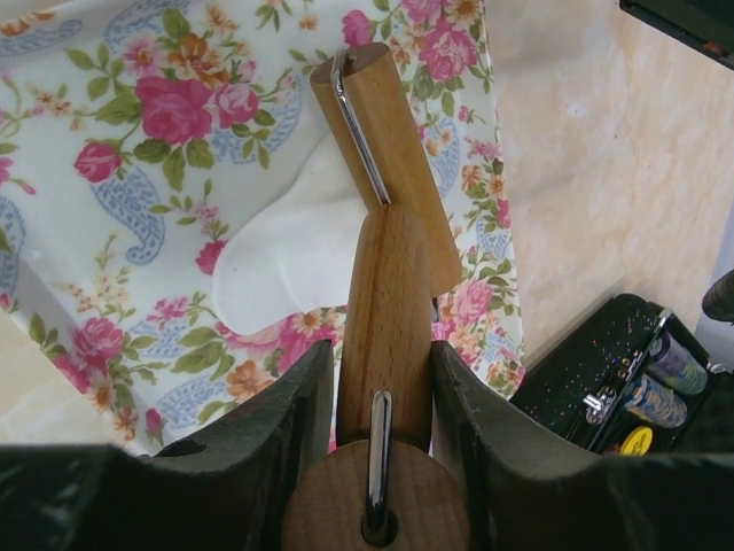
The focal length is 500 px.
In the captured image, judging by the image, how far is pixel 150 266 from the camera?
0.625 feet

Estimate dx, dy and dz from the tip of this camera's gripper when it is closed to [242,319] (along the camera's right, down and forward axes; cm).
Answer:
(-5.8, -0.2, 7.1)

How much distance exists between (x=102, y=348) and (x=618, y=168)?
1.120 ft

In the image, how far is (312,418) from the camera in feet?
0.283

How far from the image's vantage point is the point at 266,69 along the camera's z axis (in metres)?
0.186

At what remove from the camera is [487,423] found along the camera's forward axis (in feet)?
0.263

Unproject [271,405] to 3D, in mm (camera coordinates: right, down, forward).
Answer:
(-17, 23, 87)

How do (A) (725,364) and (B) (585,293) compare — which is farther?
(A) (725,364)

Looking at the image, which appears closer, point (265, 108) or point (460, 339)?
point (265, 108)

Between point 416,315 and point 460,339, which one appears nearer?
point 416,315

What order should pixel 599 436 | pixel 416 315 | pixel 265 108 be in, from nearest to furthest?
pixel 416 315, pixel 265 108, pixel 599 436

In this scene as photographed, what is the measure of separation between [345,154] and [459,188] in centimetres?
10.9

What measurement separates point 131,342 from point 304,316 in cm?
7.5

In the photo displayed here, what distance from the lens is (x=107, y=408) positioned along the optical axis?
0.188 m

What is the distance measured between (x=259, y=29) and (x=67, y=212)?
0.092 meters

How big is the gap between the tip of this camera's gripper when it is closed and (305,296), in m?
0.092

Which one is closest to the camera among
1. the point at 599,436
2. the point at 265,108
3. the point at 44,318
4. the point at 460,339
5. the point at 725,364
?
the point at 44,318

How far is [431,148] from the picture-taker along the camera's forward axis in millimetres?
245

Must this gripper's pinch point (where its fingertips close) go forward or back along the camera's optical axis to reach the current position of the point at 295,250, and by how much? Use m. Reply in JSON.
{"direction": "forward", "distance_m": 0.073}

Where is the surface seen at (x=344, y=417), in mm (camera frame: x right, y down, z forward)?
(-4, 25, 87)

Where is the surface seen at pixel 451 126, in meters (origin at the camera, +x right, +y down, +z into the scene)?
(0.043, -0.075, 0.248)

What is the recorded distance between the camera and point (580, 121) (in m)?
0.305

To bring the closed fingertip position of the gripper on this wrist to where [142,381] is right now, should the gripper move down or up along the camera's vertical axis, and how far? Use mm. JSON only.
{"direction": "down", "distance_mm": 22}

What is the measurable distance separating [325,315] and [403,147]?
103 mm

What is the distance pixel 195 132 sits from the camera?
0.181 m

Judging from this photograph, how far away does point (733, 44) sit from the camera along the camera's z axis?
5.23 inches

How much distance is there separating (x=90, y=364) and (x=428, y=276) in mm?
128
